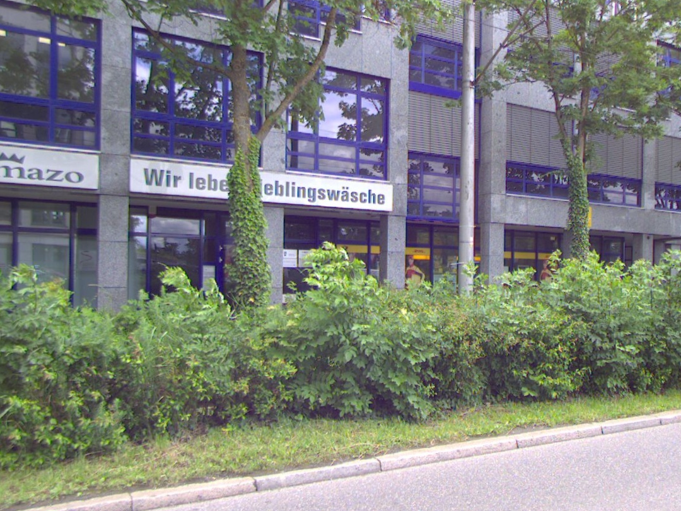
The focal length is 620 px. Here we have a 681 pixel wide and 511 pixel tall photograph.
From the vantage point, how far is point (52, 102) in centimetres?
1374

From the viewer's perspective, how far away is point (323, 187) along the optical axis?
16400 mm

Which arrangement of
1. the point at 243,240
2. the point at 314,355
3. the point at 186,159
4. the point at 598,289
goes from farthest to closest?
the point at 186,159 > the point at 243,240 > the point at 598,289 > the point at 314,355

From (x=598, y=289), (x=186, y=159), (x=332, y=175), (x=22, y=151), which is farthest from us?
(x=332, y=175)

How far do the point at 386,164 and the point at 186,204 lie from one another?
5.65 metres

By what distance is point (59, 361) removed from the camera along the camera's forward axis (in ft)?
15.8

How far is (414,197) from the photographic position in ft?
61.2

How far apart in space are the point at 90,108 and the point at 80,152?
106cm

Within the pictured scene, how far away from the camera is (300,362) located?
586 centimetres

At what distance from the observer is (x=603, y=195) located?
21.9m

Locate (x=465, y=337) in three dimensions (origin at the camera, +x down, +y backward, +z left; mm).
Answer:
(851, -6628, -1349)

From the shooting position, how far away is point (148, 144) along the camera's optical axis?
48.0 feet

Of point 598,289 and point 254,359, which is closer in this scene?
point 254,359

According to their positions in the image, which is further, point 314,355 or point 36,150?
point 36,150

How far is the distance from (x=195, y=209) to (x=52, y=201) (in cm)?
354

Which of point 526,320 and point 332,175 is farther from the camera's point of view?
point 332,175

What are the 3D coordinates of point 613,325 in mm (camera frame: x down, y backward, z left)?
(822, -7412, -3349)

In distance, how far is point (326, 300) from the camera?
5.69 meters

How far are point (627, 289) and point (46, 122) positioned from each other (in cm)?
1194

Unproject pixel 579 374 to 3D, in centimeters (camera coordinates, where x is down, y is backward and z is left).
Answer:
(139, -740, -292)

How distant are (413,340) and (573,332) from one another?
223cm

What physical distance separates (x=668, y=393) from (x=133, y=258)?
45.4 feet

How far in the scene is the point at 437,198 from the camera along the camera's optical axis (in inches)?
751
